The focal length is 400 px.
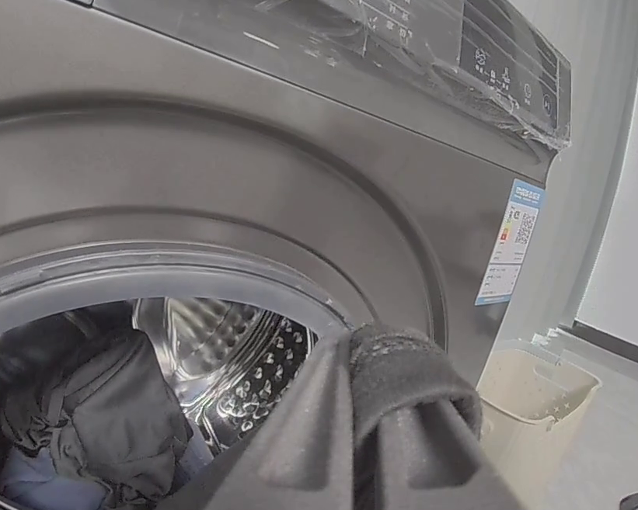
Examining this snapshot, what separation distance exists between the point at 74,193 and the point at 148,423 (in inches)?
11.58

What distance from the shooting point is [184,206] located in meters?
0.185

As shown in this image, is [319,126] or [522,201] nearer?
[319,126]

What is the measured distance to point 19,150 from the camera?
13.8 centimetres

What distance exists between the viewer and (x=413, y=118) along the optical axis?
219 millimetres

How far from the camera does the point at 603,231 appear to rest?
2.011 meters

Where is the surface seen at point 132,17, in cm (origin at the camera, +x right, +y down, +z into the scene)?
(-7.4, -8.5, 12.7)

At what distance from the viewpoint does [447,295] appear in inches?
12.13

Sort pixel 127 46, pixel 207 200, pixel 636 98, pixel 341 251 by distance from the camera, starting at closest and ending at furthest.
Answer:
pixel 127 46
pixel 207 200
pixel 341 251
pixel 636 98

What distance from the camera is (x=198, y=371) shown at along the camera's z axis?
59.0 cm

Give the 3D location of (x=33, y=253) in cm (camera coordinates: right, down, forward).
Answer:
(-12.0, 0.7, 15.7)

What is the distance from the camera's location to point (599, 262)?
204.2 centimetres

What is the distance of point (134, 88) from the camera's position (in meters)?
0.142

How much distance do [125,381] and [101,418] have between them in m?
0.050

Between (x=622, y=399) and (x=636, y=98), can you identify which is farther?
(x=636, y=98)

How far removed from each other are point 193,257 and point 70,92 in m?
0.092

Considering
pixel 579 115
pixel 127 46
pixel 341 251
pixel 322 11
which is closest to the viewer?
pixel 127 46

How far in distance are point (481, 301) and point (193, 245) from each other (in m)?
0.250

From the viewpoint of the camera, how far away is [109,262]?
0.171m

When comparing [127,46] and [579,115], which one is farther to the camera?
[579,115]

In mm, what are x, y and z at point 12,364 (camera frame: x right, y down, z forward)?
(-324, 138, 392)

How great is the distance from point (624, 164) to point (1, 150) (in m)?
2.600

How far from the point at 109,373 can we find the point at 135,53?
375mm
